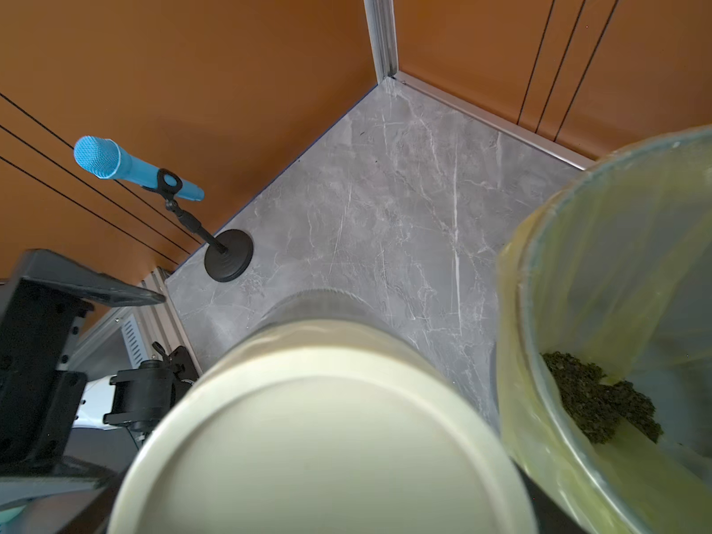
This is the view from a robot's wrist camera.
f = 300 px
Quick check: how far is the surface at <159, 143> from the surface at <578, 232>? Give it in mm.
Around 623 mm, point to point.
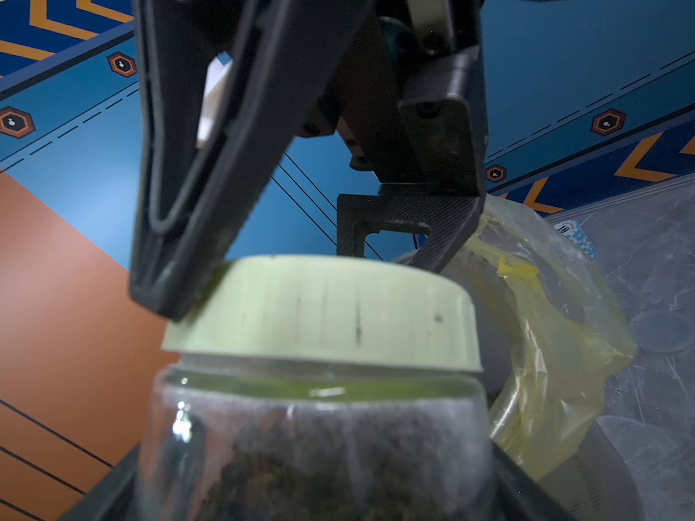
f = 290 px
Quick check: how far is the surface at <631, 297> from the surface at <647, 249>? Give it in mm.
Around 87 mm, point to point.
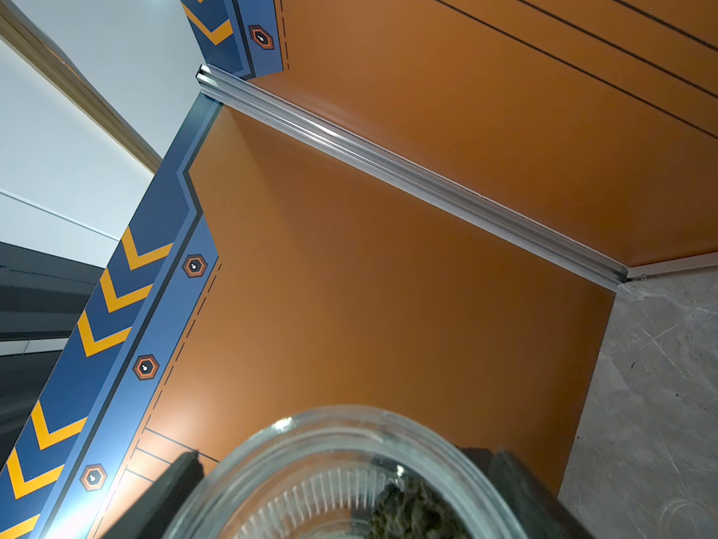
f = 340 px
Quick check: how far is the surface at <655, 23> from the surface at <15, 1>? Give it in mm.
Around 1887 mm, point to point.
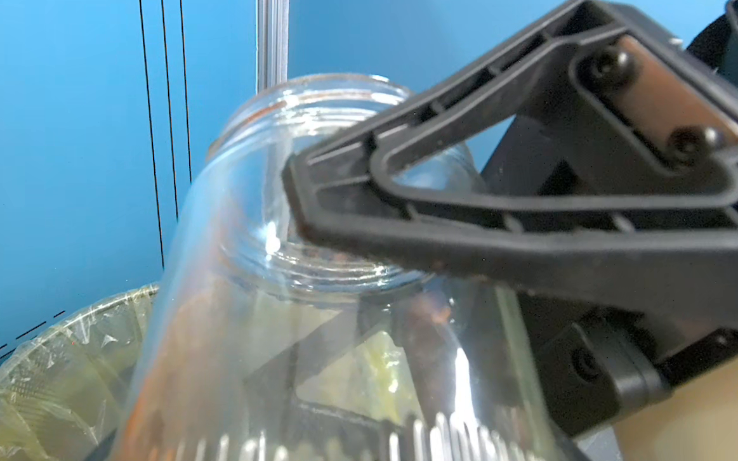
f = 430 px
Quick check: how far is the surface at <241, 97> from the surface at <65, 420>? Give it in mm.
Around 562 mm, point to point.
